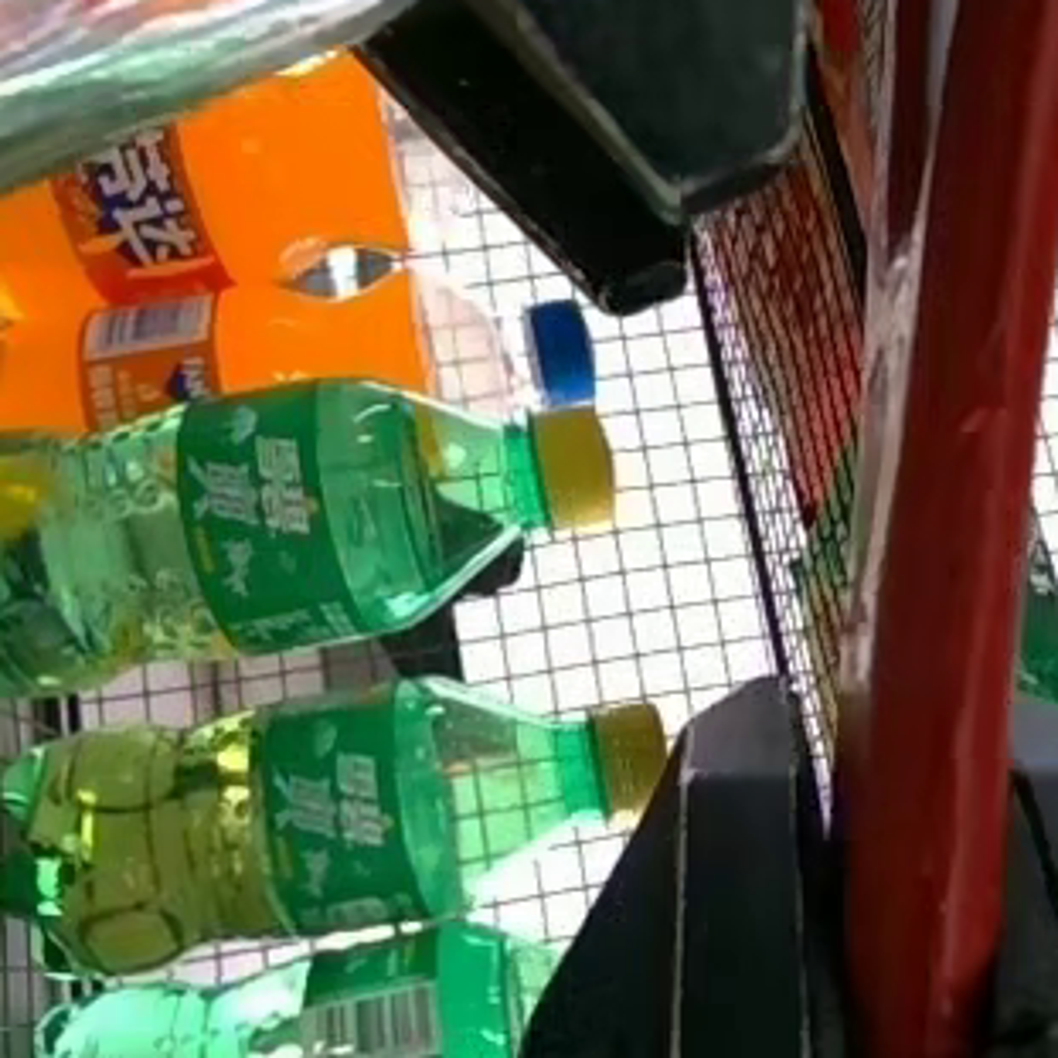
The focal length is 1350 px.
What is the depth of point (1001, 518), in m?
0.06
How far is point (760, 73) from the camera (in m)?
0.06
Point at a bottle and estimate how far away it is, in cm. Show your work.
Pixel: (307, 511)
Edges: (221, 400), (264, 651)
Size in the image = √((264 − 221)² + (651 − 400)²) = 255 px
True size ≈ 5.7 cm
Depth = focal length × true size ÷ size in the image = 1350 × 5.7 ÷ 255 = 30.2 cm
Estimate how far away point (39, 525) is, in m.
0.29
